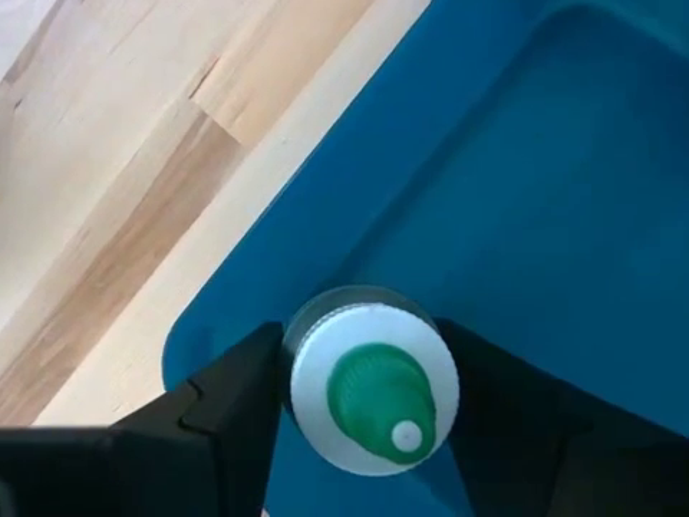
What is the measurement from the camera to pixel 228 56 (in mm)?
194

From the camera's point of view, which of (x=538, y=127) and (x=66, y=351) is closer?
(x=538, y=127)

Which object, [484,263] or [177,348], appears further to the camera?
[484,263]

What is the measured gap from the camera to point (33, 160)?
216 mm

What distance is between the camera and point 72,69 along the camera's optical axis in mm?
213

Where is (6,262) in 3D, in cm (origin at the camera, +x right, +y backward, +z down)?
(-16.6, -21.8, 0.2)

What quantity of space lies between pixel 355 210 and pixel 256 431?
9.3 centimetres

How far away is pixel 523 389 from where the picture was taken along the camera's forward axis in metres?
0.071

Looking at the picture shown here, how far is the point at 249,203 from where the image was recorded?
18.9cm

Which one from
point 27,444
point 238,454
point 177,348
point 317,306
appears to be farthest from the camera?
point 177,348

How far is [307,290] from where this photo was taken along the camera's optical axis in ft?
0.552

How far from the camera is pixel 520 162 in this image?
0.546 feet

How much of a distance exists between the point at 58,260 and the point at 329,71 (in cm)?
15.1

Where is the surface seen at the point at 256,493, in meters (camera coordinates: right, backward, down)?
(-0.015, -0.078, 0.040)

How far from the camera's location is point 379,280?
175 mm

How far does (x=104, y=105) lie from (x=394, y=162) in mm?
143

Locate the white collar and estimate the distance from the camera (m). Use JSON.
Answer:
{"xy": [316, 417], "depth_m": 0.085}

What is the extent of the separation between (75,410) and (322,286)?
0.435 feet
